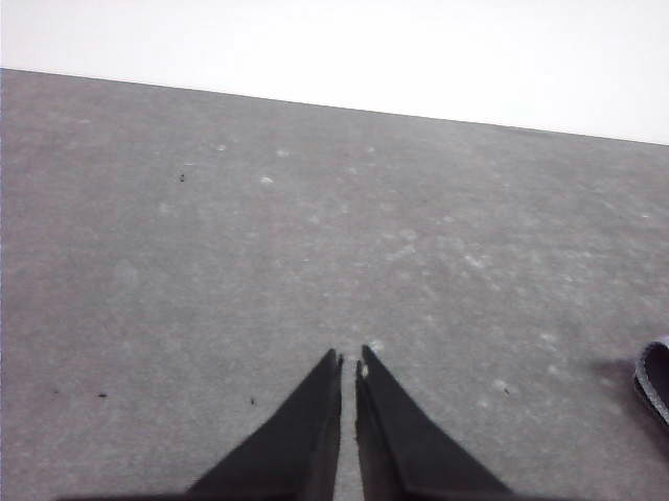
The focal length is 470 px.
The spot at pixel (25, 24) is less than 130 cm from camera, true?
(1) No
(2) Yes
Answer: 2
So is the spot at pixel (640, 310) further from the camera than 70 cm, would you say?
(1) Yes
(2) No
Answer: 2
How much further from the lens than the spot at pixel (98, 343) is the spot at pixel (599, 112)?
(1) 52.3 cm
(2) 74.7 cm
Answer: 1
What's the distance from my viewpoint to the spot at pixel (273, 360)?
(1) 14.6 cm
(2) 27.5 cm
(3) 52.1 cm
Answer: 2
